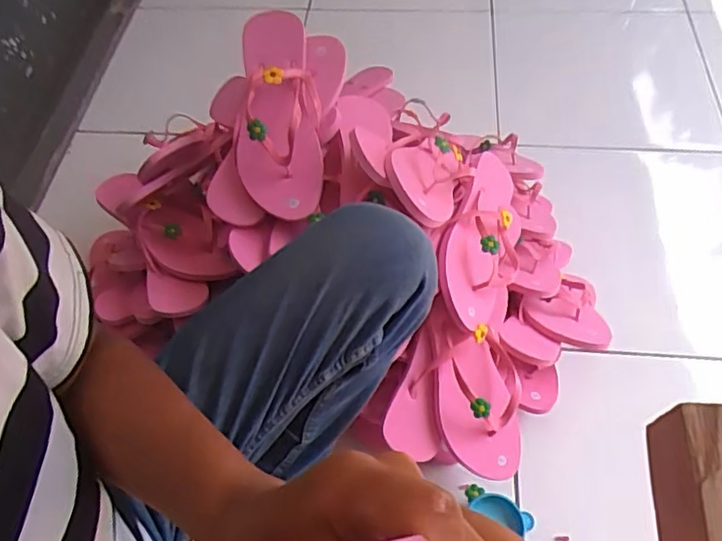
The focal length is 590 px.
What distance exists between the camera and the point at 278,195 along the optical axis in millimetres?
651

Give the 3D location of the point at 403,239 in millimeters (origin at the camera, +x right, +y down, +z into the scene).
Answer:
(32, -23, 447)

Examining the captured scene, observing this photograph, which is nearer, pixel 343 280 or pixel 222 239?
pixel 343 280

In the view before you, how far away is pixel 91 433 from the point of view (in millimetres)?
324

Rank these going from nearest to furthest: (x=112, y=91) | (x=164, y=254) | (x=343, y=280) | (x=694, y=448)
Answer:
1. (x=694, y=448)
2. (x=343, y=280)
3. (x=164, y=254)
4. (x=112, y=91)

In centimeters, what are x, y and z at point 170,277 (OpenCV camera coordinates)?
(-24.1, 0.8, 73.9)

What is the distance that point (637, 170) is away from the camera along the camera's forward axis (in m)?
1.010

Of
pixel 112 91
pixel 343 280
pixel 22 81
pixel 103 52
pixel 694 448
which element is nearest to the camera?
pixel 694 448

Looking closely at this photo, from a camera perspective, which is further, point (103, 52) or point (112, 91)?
point (112, 91)

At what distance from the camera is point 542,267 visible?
2.577 feet

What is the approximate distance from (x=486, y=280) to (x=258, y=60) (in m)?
0.364

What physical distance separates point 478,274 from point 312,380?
0.277 meters

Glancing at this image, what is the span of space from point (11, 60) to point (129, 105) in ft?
1.270

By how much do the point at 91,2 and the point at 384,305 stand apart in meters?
1.038

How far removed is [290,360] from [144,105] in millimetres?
1075

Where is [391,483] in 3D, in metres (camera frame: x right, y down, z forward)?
(0.009, 0.064, 0.175)

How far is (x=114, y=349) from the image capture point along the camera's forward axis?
0.381 meters

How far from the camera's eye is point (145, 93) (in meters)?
1.325

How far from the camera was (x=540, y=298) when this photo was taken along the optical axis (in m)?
0.746

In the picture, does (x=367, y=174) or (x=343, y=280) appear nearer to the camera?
(x=343, y=280)

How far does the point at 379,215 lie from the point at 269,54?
12.63 inches

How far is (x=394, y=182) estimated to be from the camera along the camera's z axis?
0.627 m

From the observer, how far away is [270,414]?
47.2 centimetres
